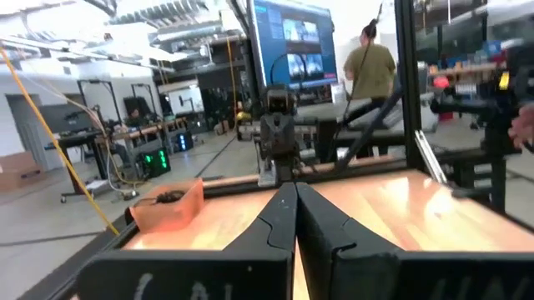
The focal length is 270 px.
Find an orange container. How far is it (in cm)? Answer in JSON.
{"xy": [162, 217], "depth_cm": 60.4}
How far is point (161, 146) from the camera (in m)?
5.154
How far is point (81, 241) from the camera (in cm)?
262.2
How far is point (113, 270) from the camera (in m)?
0.036
